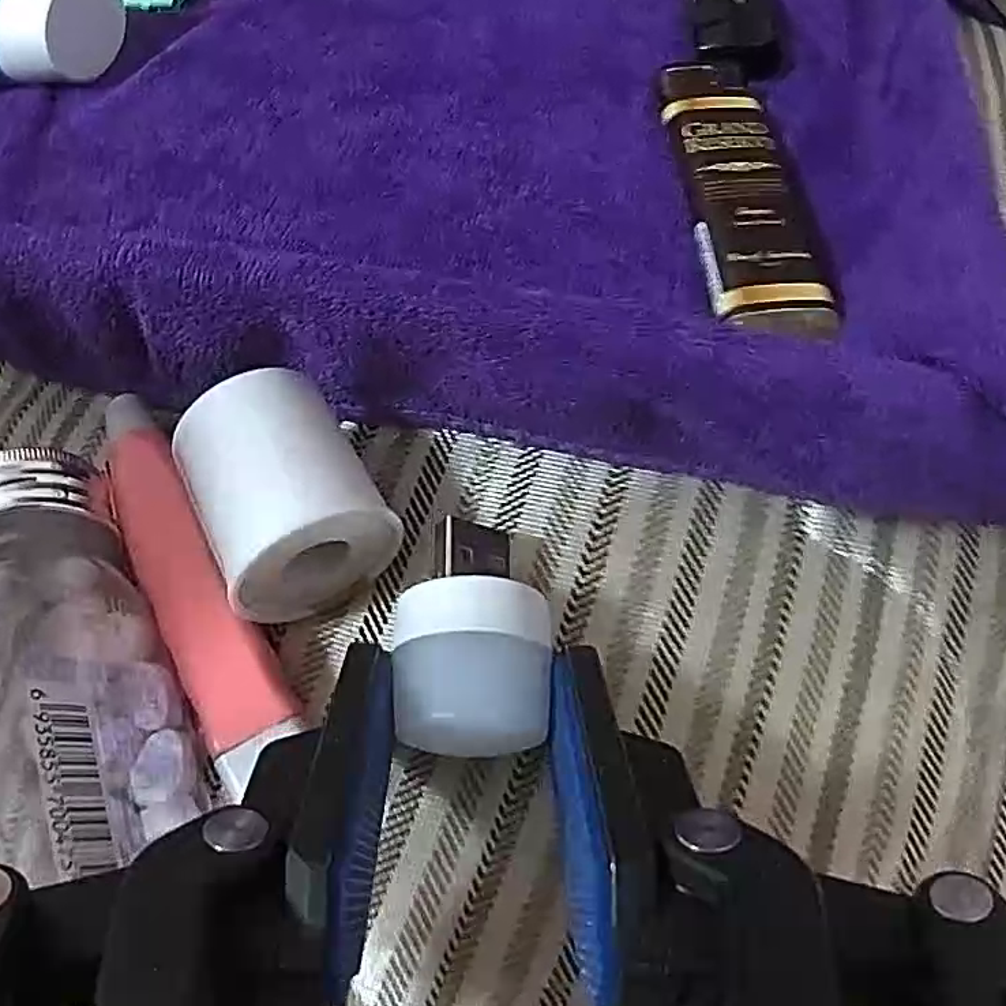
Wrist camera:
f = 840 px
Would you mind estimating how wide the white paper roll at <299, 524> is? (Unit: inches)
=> 1.0 in
